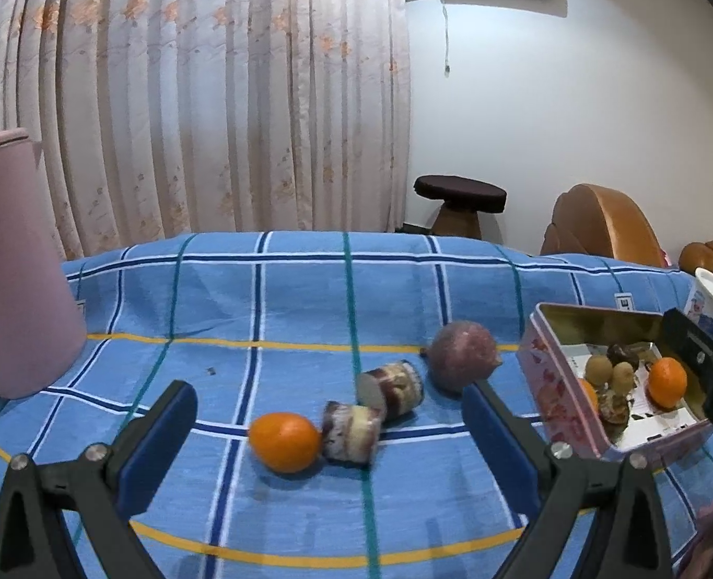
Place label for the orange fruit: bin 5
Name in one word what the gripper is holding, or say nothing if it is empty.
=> Nothing
What's the range from the camera to the cloth-covered counter at [285, 301]? Use cm. Answer in JSON.
=> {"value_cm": 25.9}
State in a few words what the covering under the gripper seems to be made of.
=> Woven fabric
how about the spot at pixel [476, 142], is it farther than 110 centimeters from the camera
Answer in JSON.
=> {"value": true}
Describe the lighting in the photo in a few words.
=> Fairly bright indoor light
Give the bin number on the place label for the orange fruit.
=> Bin 5
distance camera the round purple fruit at [462, 364]
Use cm. Answer in JSON.
=> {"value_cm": 19.5}
